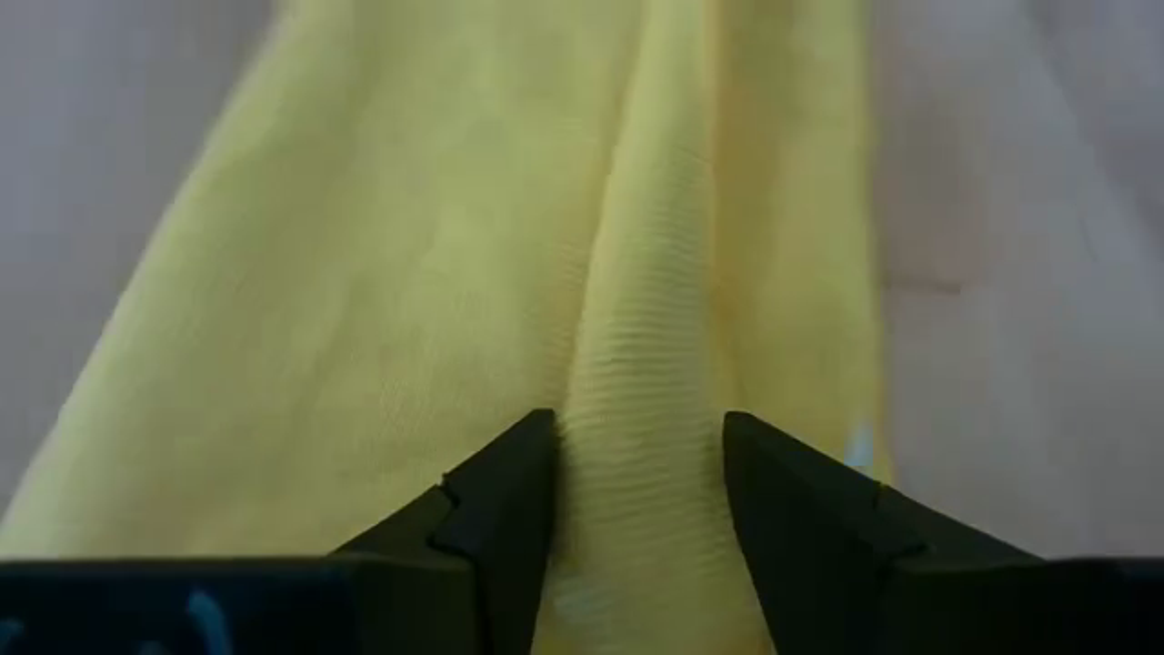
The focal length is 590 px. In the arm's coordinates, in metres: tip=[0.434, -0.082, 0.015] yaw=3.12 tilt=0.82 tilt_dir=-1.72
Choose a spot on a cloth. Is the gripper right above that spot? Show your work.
Cloth: pixel (637, 457)
Going straight down, the gripper lands at: (641, 436)
Offset right in the image ≈ -0.001 m
Offset up in the image ≈ -0.004 m
Image right, in the arm's axes = (cos(yaw), sin(yaw)) = (cos(3.12), sin(3.12)) = (-1.000, 0.022)
Image up, in the arm's axes = (-sin(yaw), cos(yaw)) = (-0.022, -1.000)
Move = offset right * image right + offset up * image up = -0.001 * (-1.000, 0.022) + (-0.004) * (-0.022, -1.000) = (0.001, 0.004) m
New position = tip + move = (0.434, -0.082) + (0.001, 0.004) = (0.435, -0.078) m
Length of the move = sqrt(0.001^2 + 0.004^2) = 0.004 m
Lined up (within 0.02 m)? 0.004 < 0.02, so yes
